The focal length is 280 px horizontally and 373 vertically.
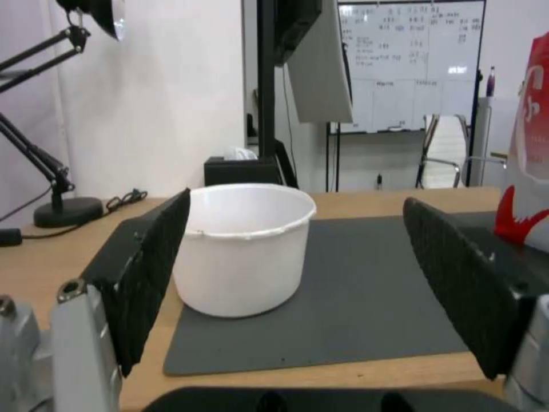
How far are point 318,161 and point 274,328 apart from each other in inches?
111.75

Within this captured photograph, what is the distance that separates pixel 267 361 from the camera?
28.5cm

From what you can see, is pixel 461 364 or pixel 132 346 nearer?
pixel 132 346

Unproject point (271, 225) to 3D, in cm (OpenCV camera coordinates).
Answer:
(-0.3, 2.5, 49.0)

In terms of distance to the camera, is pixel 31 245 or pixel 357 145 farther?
pixel 357 145

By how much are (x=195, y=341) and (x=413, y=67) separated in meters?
3.139

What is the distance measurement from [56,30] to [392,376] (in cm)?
102.0

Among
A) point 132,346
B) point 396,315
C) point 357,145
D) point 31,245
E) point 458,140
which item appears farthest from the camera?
point 357,145

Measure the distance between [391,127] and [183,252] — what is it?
9.704 ft

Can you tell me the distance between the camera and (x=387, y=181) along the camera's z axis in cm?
320.0

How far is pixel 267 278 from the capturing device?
33.4 centimetres

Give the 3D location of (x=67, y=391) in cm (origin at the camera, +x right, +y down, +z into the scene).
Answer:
(-4.0, 2.7, 5.4)

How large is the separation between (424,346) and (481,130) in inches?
136.44

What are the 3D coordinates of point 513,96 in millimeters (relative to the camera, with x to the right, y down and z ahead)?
(2587, -888, 2966)

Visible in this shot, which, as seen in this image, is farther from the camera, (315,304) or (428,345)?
(315,304)

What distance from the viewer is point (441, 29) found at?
275.7 centimetres

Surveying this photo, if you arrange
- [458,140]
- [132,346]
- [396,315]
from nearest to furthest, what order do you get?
[132,346] → [396,315] → [458,140]

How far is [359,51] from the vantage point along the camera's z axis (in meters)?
2.731

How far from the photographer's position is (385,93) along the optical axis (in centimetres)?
283.4

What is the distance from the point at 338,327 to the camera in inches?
13.02

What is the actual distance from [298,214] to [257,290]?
143mm

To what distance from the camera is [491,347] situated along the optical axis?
0.078m

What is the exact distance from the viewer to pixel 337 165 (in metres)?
2.285
